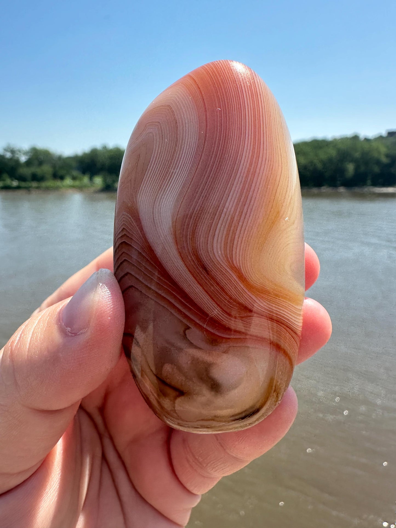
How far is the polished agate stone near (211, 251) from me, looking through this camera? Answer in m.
About 0.124 m.
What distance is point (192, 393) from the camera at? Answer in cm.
Its depth is about 12.5 cm.
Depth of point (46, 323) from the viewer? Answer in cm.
Around 12.5 cm.
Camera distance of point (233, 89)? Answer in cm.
Somewhere near 13.0 cm.
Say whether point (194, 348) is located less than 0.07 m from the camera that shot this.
no
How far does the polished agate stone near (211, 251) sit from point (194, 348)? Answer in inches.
Roughly 0.9 in.
